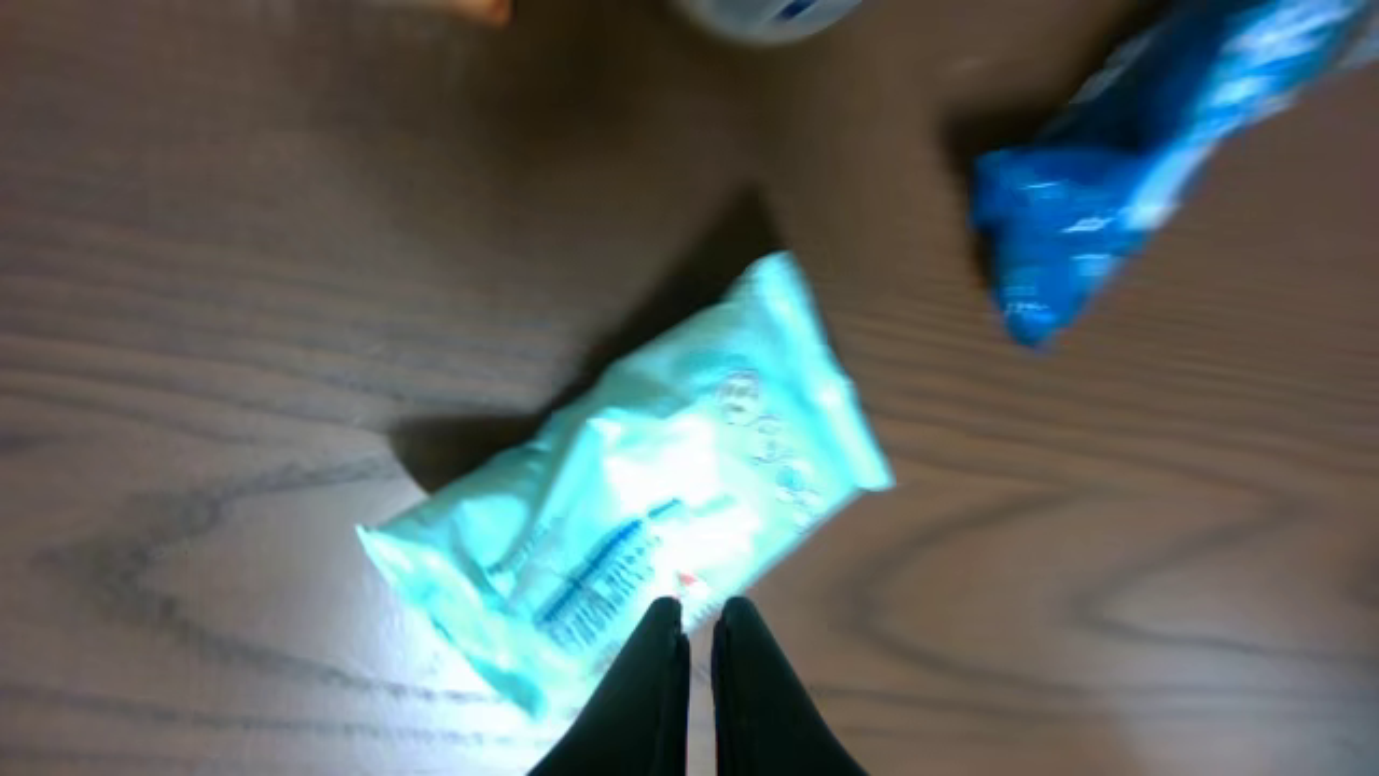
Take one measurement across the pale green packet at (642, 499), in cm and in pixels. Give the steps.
True size ≈ 12.0 cm
Edges: (443, 634), (838, 368)
Size in pixels = √((838 − 443)² + (634 − 368)²) = 476 px
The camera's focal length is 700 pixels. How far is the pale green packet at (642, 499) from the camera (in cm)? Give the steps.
Distance from the camera = focal length × true size ÷ size in pixels = 700 × 12.0 ÷ 476 = 17.6 cm
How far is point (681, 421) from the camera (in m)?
0.173
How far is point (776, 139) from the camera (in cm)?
19.7
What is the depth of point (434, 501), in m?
0.166
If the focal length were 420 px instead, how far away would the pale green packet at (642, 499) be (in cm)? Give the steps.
Distance from the camera = focal length × true size ÷ size in pixels = 420 × 12.0 ÷ 476 = 10.6 cm
